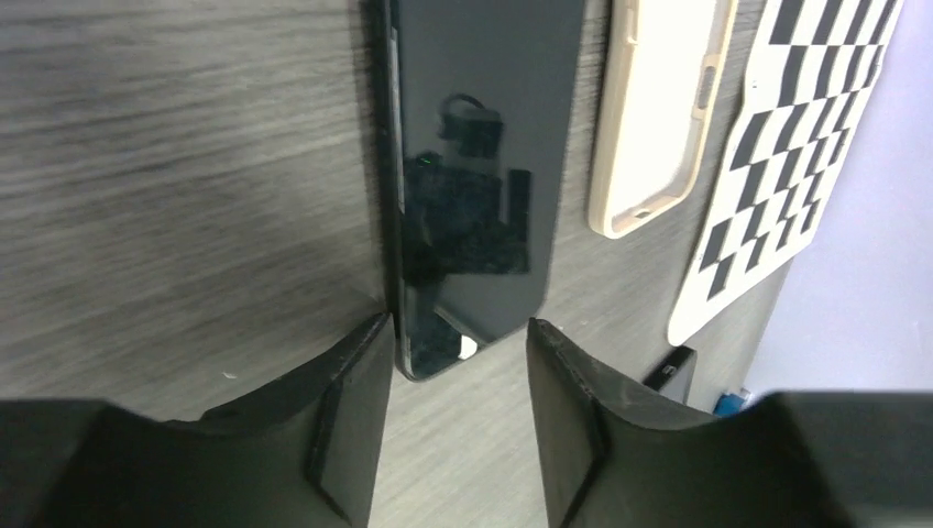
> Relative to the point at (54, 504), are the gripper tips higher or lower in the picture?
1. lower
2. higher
2
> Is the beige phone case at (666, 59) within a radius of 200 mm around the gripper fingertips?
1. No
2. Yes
2
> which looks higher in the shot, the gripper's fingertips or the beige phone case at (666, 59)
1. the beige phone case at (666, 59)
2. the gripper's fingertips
1
